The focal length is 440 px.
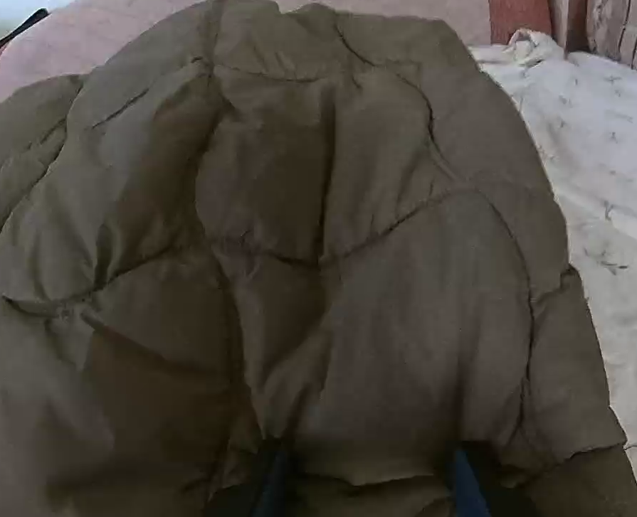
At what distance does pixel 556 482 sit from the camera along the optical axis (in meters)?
0.086

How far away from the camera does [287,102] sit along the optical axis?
16.0cm

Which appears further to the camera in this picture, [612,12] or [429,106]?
[612,12]

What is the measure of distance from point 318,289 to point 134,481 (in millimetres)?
77

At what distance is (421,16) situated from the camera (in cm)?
43.9

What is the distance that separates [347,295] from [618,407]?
126 mm

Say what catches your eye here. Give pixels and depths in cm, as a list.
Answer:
- olive quilted jacket (235,289): 12.6 cm

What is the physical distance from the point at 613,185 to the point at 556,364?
0.707 feet

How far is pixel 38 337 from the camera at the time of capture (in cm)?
11.0

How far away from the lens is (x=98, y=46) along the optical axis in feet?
1.411

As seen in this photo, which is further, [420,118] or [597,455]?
[420,118]

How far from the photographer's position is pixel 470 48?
0.451 meters

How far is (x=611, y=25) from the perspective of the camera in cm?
38.1

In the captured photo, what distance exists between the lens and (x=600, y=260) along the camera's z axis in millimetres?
200

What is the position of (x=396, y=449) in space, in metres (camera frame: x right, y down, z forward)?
(0.020, 0.049, 0.103)

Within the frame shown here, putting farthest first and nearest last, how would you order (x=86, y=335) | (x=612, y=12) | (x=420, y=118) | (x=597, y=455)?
(x=612, y=12)
(x=420, y=118)
(x=86, y=335)
(x=597, y=455)

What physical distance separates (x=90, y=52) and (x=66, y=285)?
1.481ft

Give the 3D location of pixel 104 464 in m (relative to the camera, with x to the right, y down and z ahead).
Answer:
(-0.059, 0.051, 0.097)
